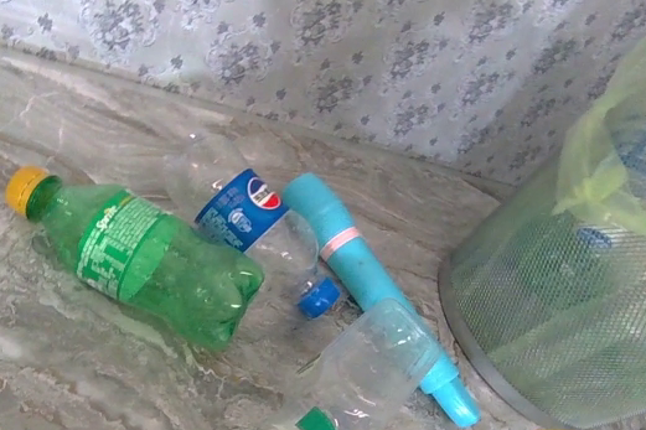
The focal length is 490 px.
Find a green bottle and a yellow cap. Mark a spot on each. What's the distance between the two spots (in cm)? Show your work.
Green bottle: pixel (137, 253), depth: about 26.7 cm
Yellow cap: pixel (21, 185), depth: about 28.4 cm
Difference across the image: about 8.4 cm
Depth difference = 28.4 - 26.7 = 1.7 cm
Total distance = sqrt(difference across the image^2 + depth difference^2) = sqrt(8.4^2 + 1.7^2) = 8.6 cm
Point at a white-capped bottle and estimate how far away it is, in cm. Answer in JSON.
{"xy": [363, 377], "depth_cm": 28.5}
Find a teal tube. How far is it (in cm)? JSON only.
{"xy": [308, 196], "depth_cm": 39.6}
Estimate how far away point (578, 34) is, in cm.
53.9
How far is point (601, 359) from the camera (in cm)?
35.3
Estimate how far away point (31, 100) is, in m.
0.370
